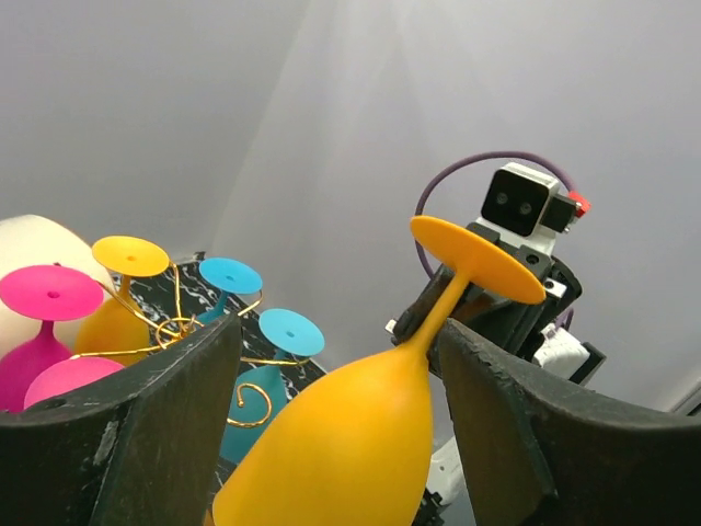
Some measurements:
[INFO] the curled hook at <252, 386> forward separation from the fingertips along the tool axis (cm): 8.1
[INFO] the curled hook at <252, 386> left/right of gripper: left
